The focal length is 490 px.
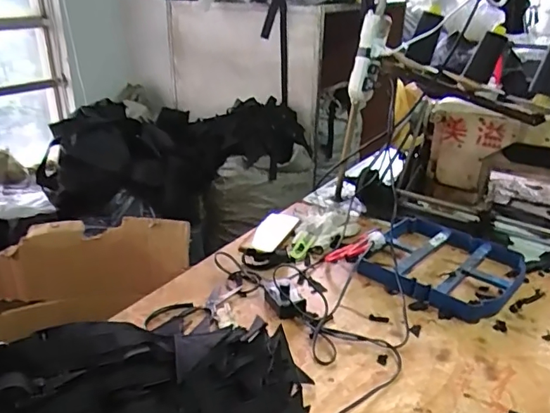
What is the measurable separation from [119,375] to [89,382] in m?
0.029

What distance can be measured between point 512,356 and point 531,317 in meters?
0.108

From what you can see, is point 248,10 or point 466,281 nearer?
point 466,281

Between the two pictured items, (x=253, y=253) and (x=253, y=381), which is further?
(x=253, y=253)

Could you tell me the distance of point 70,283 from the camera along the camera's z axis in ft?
4.395

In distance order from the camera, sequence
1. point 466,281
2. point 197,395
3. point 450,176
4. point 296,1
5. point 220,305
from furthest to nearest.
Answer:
point 296,1 > point 450,176 > point 466,281 > point 220,305 > point 197,395

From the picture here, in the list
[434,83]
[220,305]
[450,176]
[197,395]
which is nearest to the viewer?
[197,395]

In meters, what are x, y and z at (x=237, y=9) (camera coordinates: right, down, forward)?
(-0.142, -0.746, 1.856)

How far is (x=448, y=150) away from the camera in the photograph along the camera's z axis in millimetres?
1162

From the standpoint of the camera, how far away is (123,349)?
0.510 m

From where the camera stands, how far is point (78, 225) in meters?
1.347

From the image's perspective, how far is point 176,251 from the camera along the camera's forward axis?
4.333ft

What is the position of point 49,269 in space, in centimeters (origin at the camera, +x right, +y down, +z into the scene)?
(-60.9, 17.0, 132.4)

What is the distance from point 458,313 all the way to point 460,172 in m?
0.465

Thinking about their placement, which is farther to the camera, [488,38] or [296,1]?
[296,1]

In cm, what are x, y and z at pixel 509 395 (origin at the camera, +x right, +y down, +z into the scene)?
(30.1, 24.3, 63.1)

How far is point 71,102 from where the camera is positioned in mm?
2226

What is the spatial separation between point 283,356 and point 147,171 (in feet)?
3.426

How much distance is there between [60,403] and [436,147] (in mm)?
983

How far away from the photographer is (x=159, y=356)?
0.521 m

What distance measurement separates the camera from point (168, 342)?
1.780 ft

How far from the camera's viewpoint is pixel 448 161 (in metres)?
1.162

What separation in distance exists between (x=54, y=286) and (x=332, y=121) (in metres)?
1.454
